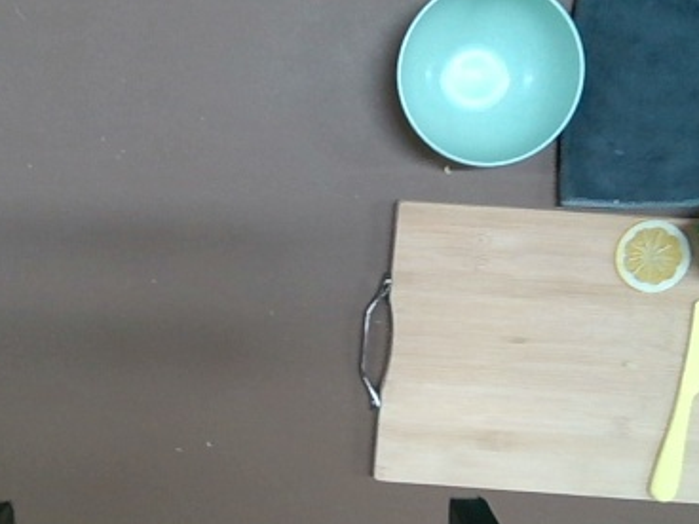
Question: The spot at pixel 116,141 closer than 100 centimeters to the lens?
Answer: Yes

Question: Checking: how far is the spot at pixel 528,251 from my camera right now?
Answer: It's 60.1 centimeters away.

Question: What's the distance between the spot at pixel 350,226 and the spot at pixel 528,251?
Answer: Estimated: 14.3 centimeters.

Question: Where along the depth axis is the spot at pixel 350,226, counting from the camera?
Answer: 60.0 centimeters, roughly.

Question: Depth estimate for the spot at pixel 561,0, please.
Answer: Depth: 57.8 centimeters.

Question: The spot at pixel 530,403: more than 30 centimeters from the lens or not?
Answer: Yes

